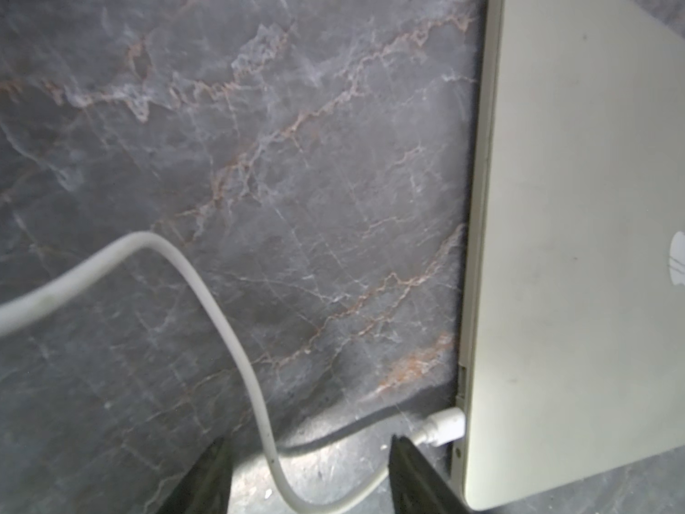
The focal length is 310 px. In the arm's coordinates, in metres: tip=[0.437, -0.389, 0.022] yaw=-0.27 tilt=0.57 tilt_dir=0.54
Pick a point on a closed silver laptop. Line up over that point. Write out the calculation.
Closed silver laptop: pixel (609, 236)
Spot straight below the gripper: (295, 431)
Gap right in the picture ≈ 0.154 m
Gap up in the picture ≈ 0.065 m
Picture right, in the arm's axes = (cos(yaw), sin(yaw)) = (cos(-0.27), sin(-0.27)) = (0.964, -0.267)
Picture up, in the arm's axes = (-sin(yaw), cos(yaw)) = (0.267, 0.964)
Move = gap right · picture right + gap up · picture up = 0.154 · (0.964, -0.267) + 0.065 · (0.267, 0.964) = (0.166, 0.022) m
Target = tip + move = (0.437, -0.389) + (0.166, 0.022) = (0.603, -0.367) m
Distance to move = √(0.166² + 0.022²) = 0.167 m
Already lined up (within 0.02 m)? 0.167 ≥ 0.02, so no
